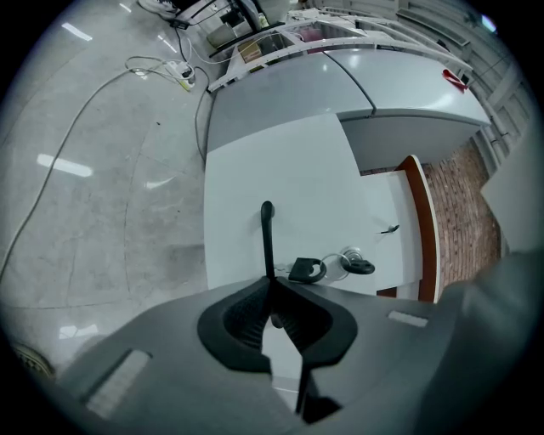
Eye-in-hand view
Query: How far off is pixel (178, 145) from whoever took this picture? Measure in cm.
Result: 40.8 cm.
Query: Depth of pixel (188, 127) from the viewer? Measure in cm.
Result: 45.3 cm.
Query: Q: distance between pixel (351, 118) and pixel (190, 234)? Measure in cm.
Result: 70.6 cm.
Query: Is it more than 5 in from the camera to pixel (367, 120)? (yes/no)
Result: Yes.
